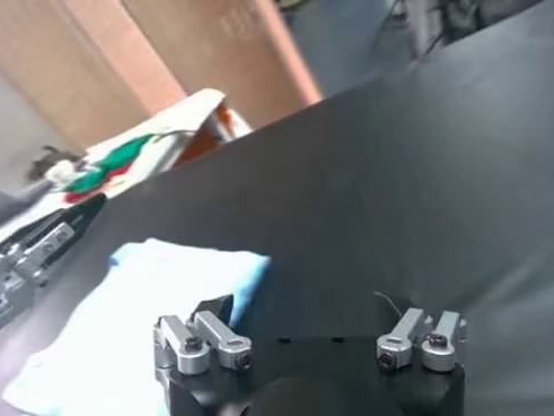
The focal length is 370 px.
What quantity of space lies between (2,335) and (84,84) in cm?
188.5

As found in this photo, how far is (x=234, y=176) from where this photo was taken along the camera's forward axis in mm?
595

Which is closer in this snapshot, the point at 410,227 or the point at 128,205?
the point at 410,227

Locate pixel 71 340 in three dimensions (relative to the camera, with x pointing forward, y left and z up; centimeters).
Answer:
(46.0, 25.5, -16.4)

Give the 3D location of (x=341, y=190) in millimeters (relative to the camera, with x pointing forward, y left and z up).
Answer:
(411, -71, 19)

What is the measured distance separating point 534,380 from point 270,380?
0.475 feet

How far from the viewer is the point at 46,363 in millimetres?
453

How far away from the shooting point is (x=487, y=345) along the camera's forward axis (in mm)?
212

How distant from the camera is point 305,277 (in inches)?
13.45

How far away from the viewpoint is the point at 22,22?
1.95 meters

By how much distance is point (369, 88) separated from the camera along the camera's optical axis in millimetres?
563

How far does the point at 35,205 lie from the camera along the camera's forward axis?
134.5cm

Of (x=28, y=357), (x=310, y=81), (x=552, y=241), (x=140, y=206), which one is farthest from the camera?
(x=310, y=81)

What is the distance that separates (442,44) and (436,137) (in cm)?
216.0

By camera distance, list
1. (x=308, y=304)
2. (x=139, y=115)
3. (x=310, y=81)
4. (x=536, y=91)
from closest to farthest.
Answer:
(x=308, y=304) → (x=536, y=91) → (x=310, y=81) → (x=139, y=115)

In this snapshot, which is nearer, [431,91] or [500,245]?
[500,245]

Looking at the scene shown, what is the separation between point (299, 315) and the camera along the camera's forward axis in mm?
311

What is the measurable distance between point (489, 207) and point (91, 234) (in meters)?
0.73

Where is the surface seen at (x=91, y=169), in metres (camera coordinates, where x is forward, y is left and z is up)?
(1.036, 0.512, 0.107)

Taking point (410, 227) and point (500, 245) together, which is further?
point (410, 227)

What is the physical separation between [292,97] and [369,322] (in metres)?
1.92

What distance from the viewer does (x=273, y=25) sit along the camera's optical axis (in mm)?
1531

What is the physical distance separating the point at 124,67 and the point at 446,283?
7.221 ft
